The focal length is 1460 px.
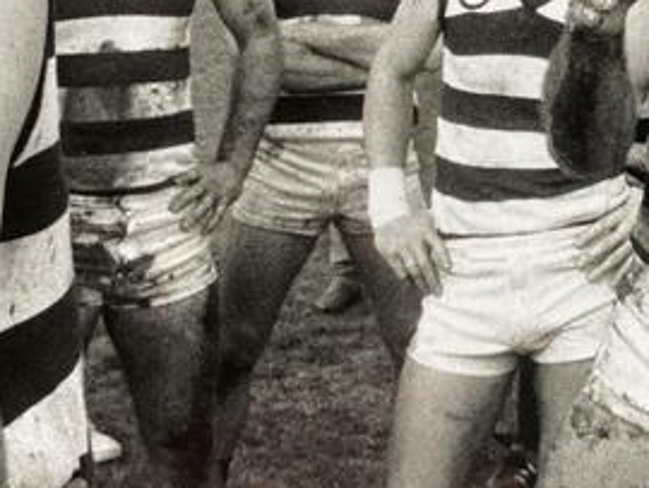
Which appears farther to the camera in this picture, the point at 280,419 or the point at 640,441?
the point at 280,419

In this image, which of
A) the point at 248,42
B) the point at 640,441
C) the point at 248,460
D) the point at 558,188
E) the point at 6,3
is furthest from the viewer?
the point at 248,460

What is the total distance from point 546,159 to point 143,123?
117 centimetres

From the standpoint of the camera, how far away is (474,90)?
3642 millimetres

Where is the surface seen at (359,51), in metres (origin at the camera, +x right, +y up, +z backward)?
(0.12, 0.64, -4.86)

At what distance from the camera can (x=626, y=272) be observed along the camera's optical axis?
2799 mm

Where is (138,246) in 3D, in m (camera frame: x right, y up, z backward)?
(-0.49, 0.00, -3.98)

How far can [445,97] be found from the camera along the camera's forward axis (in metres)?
3.77

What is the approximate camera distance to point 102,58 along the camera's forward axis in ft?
13.1

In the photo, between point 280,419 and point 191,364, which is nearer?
point 191,364

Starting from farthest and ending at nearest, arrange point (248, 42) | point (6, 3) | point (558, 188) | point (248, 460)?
point (248, 460), point (248, 42), point (558, 188), point (6, 3)

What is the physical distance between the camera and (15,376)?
6.07ft

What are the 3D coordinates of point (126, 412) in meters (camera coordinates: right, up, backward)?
(-0.73, -0.62, -5.62)

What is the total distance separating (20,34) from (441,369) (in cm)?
203

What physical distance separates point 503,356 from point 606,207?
1.52ft

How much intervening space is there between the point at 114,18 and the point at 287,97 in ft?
3.11

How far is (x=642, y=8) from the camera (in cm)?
255

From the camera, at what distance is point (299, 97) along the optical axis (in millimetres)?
4822

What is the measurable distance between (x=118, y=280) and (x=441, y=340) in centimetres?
97

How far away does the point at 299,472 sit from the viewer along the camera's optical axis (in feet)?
16.9

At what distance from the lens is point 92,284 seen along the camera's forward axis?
13.3ft

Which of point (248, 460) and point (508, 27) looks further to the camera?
point (248, 460)

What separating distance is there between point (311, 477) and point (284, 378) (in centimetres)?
94
